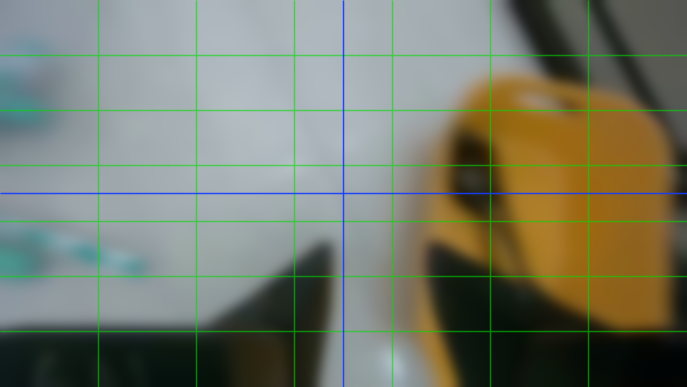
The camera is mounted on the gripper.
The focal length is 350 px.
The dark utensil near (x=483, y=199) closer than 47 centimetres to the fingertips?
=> Yes.
